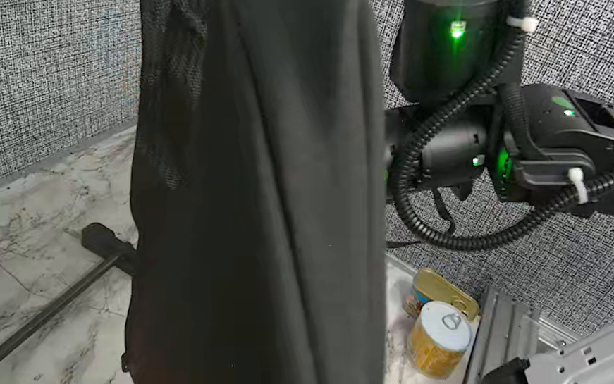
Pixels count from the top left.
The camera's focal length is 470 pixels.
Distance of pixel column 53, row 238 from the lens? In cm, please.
Roughly 64.6 cm from the viewpoint.

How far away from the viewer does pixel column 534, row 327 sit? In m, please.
About 0.762 m from the camera.

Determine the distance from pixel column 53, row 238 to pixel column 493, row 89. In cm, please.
roughly 59.0 cm

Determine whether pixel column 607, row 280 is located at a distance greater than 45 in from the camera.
no

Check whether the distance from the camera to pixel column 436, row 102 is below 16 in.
yes

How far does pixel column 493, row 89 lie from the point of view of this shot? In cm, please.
That's 29.2 cm.

